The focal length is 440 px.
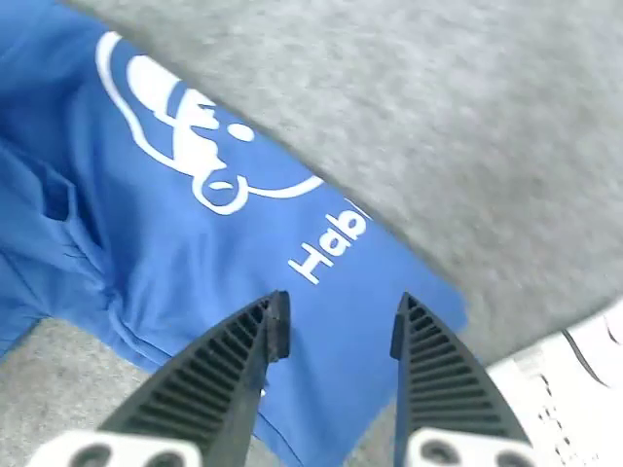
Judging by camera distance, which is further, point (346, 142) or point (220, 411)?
point (346, 142)

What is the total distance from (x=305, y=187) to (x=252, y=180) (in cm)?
3.0

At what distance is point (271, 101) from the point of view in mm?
251

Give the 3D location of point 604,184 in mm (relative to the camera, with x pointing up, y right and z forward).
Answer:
(31, 178, 277)

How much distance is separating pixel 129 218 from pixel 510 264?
9.02 inches

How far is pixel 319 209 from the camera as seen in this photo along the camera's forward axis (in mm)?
259

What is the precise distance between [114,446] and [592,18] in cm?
32.0

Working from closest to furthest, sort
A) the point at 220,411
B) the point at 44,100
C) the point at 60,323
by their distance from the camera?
the point at 220,411 → the point at 44,100 → the point at 60,323

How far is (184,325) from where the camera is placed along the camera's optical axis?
0.859ft

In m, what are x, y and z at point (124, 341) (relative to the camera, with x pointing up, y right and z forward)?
(-0.063, -0.116, 0.259)

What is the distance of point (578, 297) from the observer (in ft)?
0.94

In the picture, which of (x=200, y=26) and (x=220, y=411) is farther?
(x=200, y=26)

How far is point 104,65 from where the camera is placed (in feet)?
0.73

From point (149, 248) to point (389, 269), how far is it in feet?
0.47

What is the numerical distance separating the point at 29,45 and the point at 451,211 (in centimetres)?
24.3

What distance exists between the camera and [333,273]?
26.7 centimetres

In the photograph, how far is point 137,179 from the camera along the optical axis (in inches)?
9.41

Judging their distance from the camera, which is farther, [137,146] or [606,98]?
[606,98]

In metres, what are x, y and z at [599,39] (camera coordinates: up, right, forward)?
(0.118, 0.168, 0.265)

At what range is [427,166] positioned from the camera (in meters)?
0.27

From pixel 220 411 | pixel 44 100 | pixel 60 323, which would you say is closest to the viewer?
pixel 220 411

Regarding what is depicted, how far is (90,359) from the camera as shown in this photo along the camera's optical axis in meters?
0.26

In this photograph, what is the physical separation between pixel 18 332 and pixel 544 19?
1.174 ft
